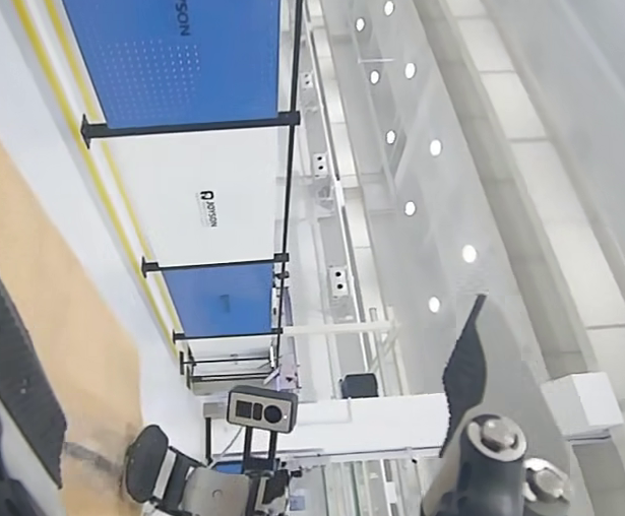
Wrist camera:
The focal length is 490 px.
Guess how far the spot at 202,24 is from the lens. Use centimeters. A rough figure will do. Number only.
216
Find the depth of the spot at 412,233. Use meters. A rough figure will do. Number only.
6.91
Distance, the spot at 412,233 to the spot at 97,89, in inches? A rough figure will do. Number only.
205
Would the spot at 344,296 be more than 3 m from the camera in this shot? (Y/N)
Y.
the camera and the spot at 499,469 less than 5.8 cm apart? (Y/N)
N.
